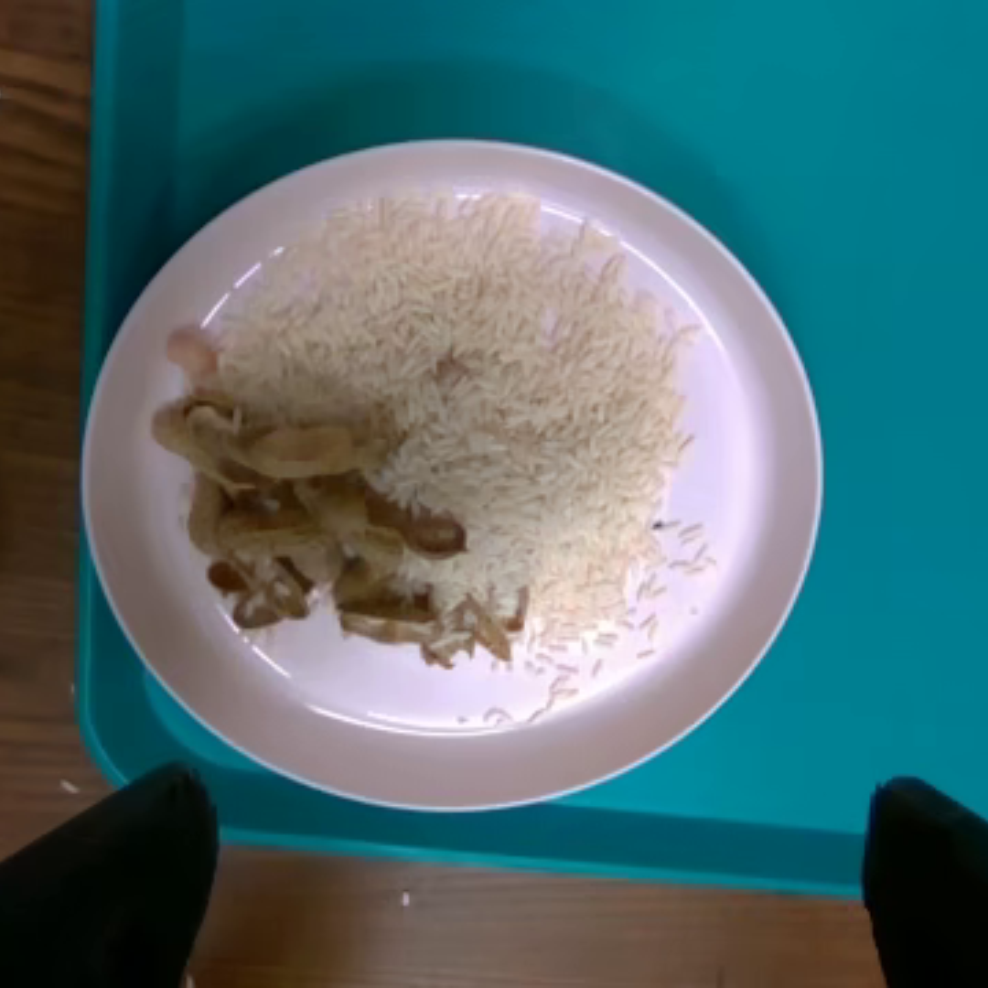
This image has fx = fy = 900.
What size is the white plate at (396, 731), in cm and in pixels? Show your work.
True size ~ 18.2 cm
Edge pixels: (83, 474), (819, 474)
Size in the image = 819 - 83 = 736 px
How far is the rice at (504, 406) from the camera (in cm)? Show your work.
True size ~ 12.3 cm
Edge pixels: (330, 218), (651, 564)
Size in the image = sqrt((651 - 330)**2 + (564 - 218)**2) = 472 px
Distance from the camera = focal length * true size / size in the image = 900 * 12.3 / 472 = 23.5 cm
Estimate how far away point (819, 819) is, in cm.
30.9
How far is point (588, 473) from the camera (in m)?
0.233
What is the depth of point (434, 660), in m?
0.247
